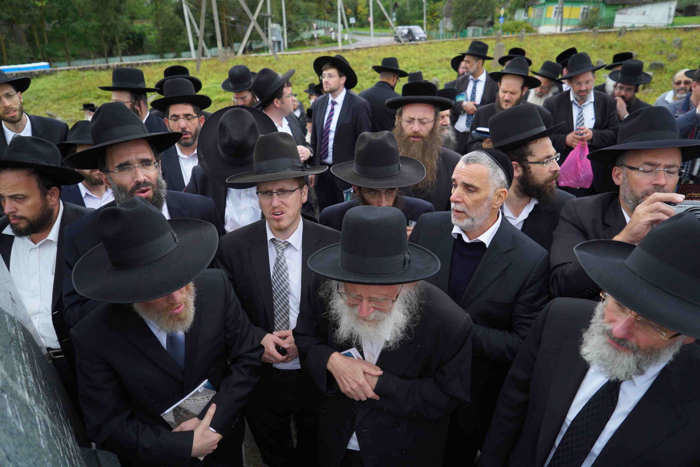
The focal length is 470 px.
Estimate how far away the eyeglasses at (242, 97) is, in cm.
354.4
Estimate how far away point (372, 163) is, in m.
1.62
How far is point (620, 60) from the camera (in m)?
4.03
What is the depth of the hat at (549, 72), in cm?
415.0
